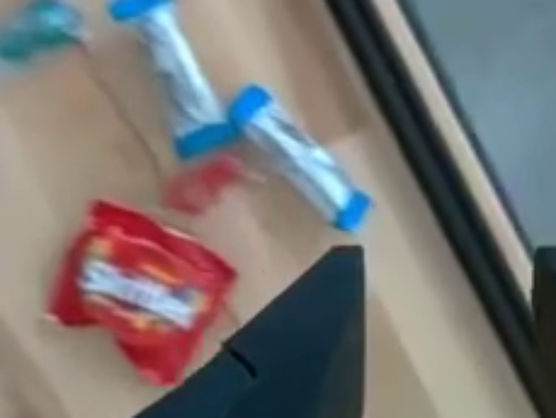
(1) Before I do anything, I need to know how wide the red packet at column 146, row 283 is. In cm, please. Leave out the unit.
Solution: 7.3
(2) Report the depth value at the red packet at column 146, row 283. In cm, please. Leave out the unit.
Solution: 38.3
